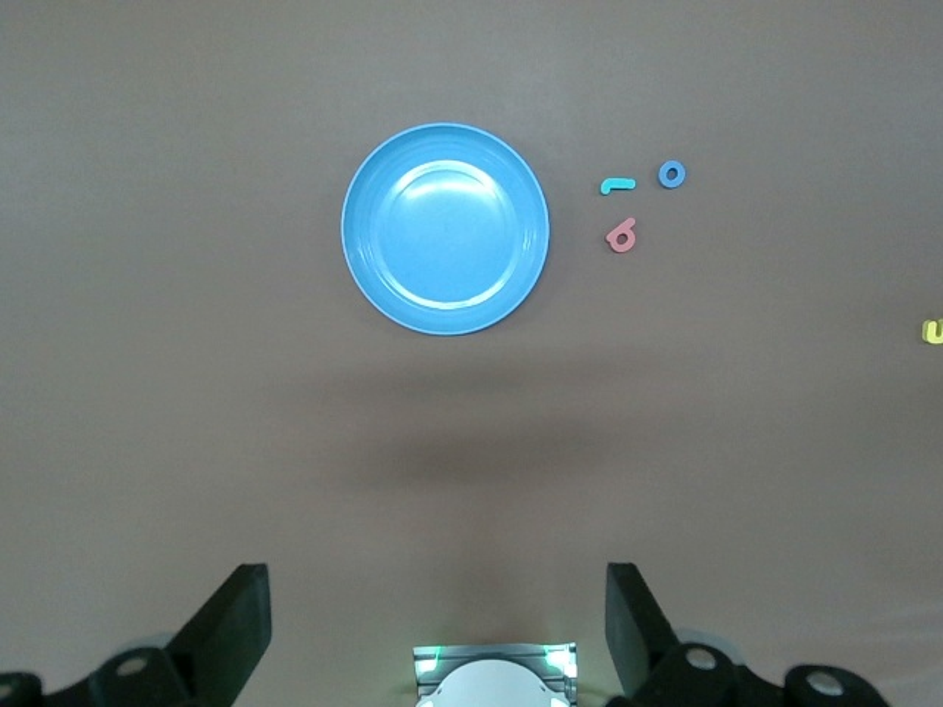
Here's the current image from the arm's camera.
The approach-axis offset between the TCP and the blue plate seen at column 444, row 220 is 41.0 centimeters.
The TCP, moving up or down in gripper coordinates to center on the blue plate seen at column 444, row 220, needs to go 16.3 centimeters up.
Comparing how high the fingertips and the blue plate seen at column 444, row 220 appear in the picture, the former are lower.
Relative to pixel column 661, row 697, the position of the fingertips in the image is higher.
